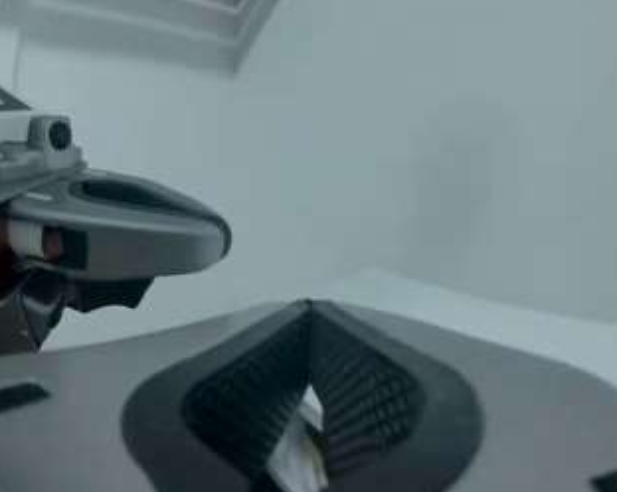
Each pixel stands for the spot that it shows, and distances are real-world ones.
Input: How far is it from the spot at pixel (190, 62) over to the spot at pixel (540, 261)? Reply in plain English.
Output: Estimated: 56.8 inches.
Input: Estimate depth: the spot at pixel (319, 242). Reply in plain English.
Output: Maybe 43.0 inches.
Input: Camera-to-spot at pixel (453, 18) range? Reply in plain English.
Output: It's about 22.4 inches away.
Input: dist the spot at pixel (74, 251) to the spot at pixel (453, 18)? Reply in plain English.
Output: They're about 34.8 inches apart.
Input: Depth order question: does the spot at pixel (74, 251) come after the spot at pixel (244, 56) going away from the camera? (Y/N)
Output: N.
